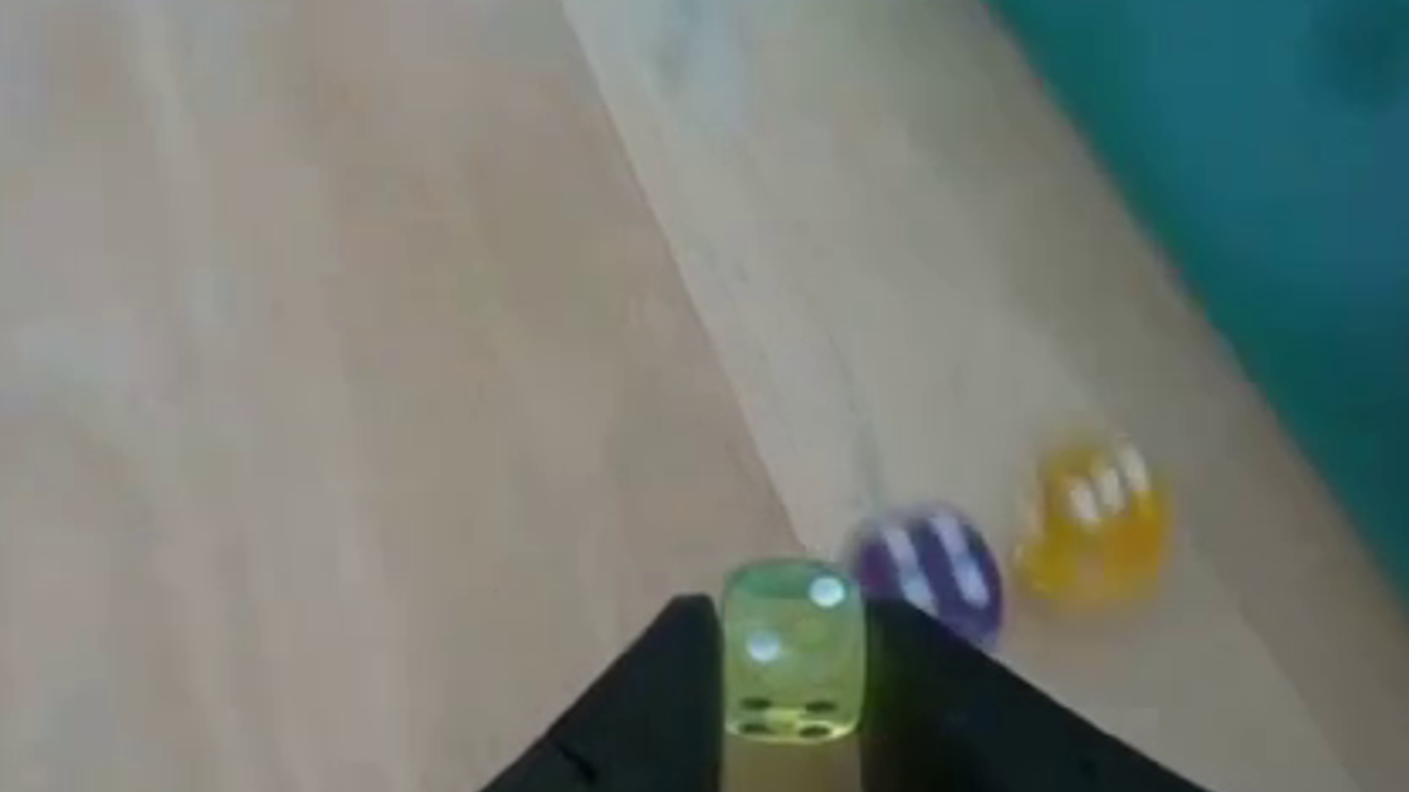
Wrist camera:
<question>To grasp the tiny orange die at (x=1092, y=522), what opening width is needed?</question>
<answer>0.6in.</answer>
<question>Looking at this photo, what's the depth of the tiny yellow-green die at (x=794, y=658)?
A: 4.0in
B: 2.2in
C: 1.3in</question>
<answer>A</answer>
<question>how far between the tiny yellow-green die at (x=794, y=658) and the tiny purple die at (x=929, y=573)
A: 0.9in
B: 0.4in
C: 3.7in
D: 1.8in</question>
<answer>A</answer>
